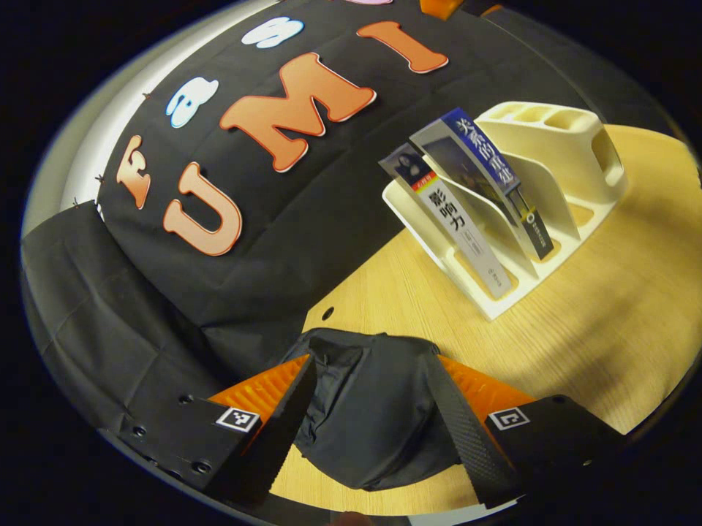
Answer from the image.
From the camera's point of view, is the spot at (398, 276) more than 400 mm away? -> Yep
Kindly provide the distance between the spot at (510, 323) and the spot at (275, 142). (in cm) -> 73.1
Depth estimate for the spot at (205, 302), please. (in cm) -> 88.2
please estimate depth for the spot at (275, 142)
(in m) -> 0.579
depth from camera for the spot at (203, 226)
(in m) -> 0.729
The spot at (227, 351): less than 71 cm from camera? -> Nope
